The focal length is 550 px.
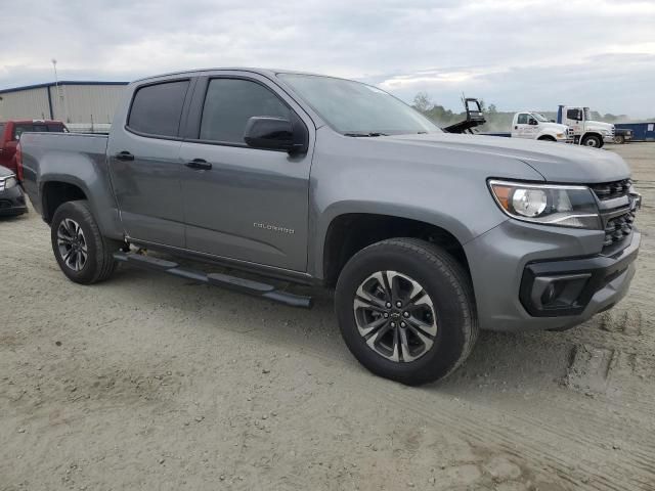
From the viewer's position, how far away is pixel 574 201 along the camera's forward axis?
274cm

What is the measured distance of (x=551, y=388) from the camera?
127 inches

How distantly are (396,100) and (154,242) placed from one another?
2.31 meters

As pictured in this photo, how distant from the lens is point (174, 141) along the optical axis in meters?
4.18

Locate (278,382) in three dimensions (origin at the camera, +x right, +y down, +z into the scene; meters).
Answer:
(-0.29, 0.82, 3.34)

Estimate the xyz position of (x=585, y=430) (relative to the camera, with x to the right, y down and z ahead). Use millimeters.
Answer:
(1300, 929, 2791)

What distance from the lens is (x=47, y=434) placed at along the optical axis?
279 cm

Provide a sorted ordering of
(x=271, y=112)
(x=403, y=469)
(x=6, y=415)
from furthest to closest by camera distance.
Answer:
(x=271, y=112) → (x=6, y=415) → (x=403, y=469)

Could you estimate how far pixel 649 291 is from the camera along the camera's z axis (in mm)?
4754

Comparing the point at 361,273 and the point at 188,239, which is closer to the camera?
the point at 361,273

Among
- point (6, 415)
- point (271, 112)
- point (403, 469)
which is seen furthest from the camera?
point (271, 112)

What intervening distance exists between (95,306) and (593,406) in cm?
380

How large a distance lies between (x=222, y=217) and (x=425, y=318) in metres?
1.62

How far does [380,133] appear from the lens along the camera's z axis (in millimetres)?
3682

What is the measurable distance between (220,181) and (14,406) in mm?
1819

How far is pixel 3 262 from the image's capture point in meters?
6.22

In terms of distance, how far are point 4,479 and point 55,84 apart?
3815cm

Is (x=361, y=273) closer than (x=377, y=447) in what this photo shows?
No

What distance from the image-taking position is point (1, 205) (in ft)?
29.1

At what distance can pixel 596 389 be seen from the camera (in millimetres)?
3189

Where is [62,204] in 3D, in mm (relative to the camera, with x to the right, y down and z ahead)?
(-2503, -392, 5250)

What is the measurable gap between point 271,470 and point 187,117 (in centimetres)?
270

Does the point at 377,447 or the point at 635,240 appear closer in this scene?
the point at 377,447
